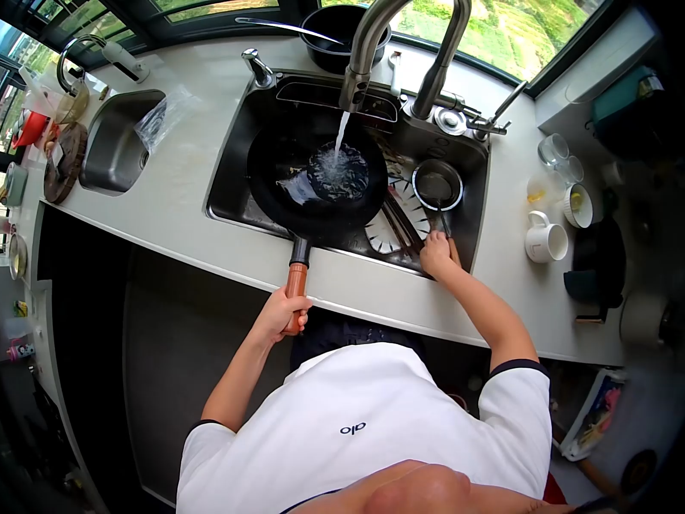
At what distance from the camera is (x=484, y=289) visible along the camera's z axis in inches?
16.17

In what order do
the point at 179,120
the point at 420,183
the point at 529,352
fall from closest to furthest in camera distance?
the point at 529,352
the point at 179,120
the point at 420,183

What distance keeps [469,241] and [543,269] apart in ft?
0.729

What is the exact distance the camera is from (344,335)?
0.498 metres

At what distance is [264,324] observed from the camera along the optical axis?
39.5cm

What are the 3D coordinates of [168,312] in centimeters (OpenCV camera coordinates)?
(-125.9, 41.3, 158.4)

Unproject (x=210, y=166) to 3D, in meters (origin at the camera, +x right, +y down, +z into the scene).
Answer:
(-0.304, -0.213, 0.532)

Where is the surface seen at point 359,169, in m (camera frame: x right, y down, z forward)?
(0.045, -0.214, 0.627)

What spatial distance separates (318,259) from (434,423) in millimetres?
380

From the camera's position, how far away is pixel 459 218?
69.0 centimetres

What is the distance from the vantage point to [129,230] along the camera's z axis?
1.700 ft

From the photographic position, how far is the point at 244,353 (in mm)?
387

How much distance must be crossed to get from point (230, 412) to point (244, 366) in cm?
8.8

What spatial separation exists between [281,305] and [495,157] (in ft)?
1.849

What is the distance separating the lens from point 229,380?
1.224ft

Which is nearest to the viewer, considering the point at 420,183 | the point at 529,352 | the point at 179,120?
the point at 529,352

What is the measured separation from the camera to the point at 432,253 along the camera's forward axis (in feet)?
1.752

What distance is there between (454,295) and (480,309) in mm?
65

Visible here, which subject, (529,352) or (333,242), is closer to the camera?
(529,352)

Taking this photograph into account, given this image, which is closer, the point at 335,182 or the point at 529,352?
the point at 529,352

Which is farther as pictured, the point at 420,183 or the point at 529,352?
the point at 420,183

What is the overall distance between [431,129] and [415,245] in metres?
0.309

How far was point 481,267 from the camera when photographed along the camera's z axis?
529 millimetres
